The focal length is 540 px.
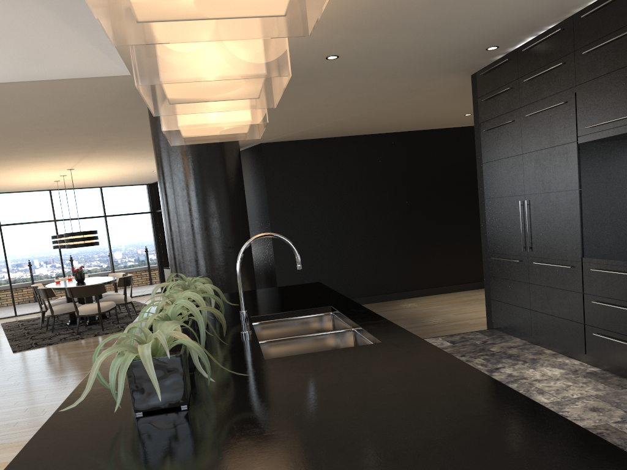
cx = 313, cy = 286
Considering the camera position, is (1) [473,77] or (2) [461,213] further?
(2) [461,213]

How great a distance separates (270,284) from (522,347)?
490 cm

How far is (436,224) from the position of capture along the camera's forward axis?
29.6ft

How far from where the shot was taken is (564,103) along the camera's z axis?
3.92 m

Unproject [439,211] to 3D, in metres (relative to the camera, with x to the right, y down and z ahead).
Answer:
(2.10, -1.26, 9.00)

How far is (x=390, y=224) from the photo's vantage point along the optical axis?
8.88 metres

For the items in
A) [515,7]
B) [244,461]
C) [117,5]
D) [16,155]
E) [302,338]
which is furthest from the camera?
[16,155]

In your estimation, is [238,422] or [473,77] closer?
[238,422]

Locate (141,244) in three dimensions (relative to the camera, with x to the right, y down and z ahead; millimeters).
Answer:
(-4270, -1048, 13391)

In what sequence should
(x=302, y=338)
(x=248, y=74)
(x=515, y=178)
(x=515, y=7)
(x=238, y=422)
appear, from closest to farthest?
(x=238, y=422), (x=248, y=74), (x=302, y=338), (x=515, y=7), (x=515, y=178)

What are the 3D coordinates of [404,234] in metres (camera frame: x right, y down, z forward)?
(1.50, -0.86, 8.94)

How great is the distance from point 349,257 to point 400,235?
0.92 metres

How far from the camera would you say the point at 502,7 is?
3.48m

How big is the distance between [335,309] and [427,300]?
622 cm

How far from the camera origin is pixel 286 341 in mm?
2305

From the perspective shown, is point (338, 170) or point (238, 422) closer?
point (238, 422)

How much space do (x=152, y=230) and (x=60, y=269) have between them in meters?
2.32

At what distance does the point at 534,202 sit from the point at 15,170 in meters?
7.83

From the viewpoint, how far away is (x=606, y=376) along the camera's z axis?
3.78 m

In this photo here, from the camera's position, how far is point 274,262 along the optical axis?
340 inches

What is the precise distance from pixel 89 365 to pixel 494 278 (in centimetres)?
486

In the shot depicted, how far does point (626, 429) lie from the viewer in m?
2.93

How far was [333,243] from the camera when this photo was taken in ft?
28.7
